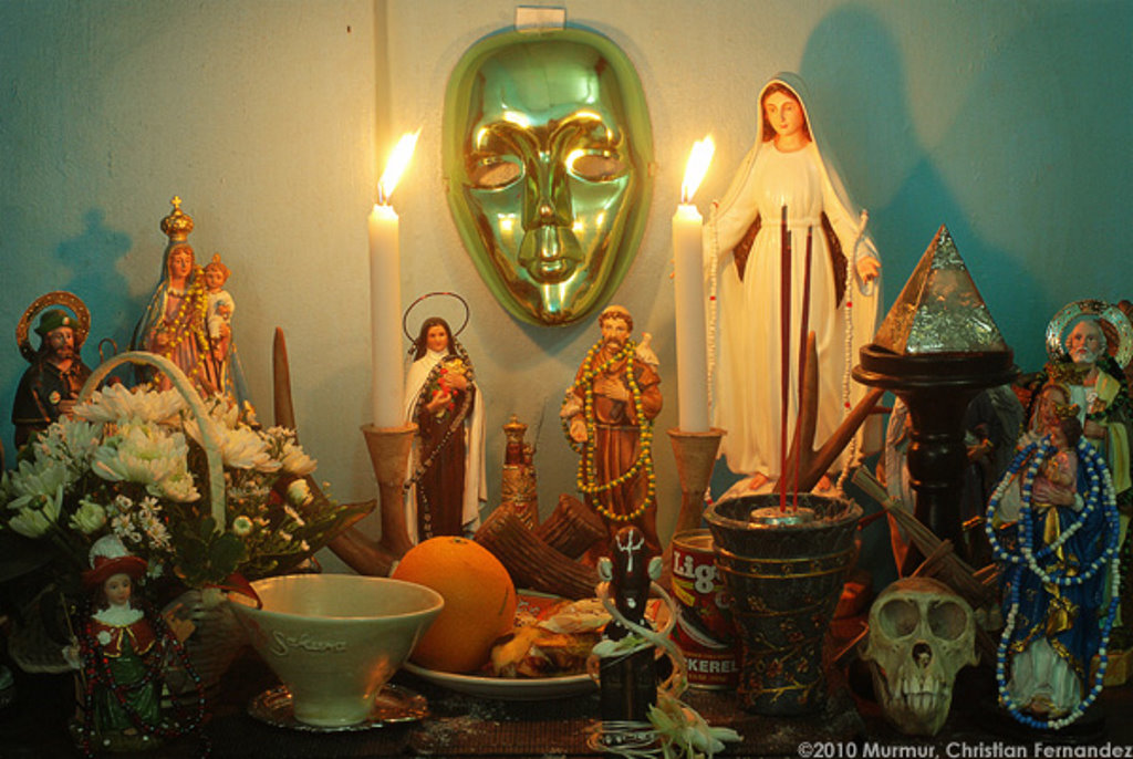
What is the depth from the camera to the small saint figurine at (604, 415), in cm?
160.0
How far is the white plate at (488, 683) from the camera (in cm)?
121.9
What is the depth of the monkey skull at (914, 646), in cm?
114.4
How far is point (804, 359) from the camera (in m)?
1.19
